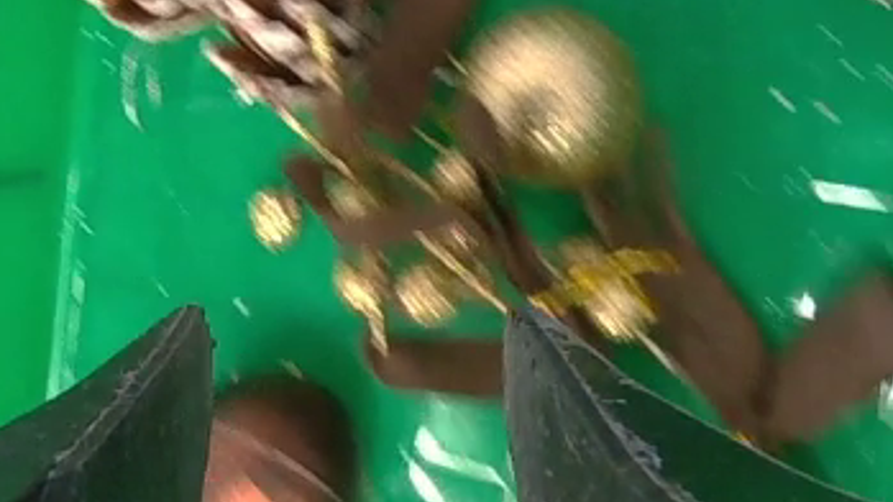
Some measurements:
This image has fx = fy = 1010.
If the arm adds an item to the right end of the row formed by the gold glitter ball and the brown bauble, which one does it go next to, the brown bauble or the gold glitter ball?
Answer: the gold glitter ball
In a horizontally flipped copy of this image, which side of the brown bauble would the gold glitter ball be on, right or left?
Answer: left
